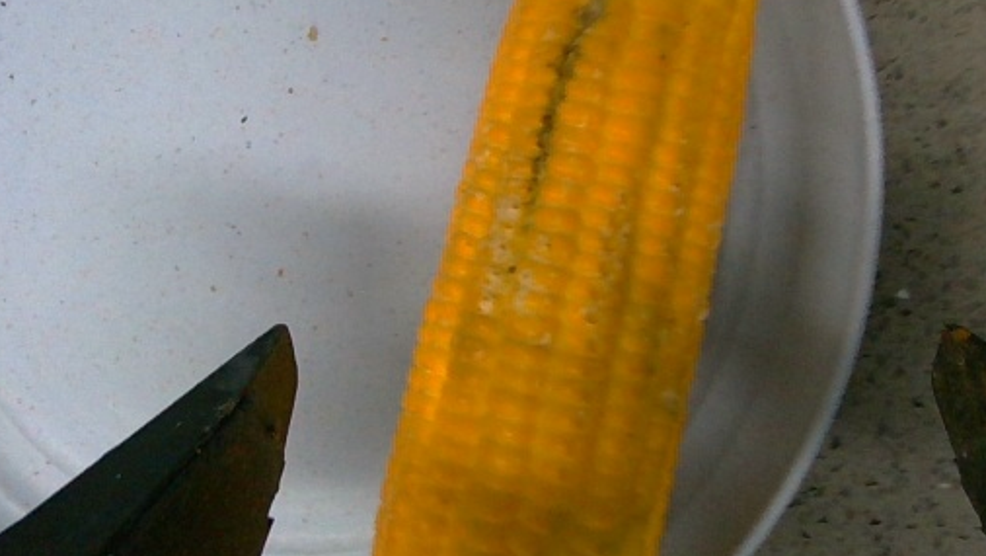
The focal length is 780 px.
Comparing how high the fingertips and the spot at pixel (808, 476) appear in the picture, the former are higher.
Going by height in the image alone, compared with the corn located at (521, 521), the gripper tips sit higher.
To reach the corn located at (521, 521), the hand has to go left.
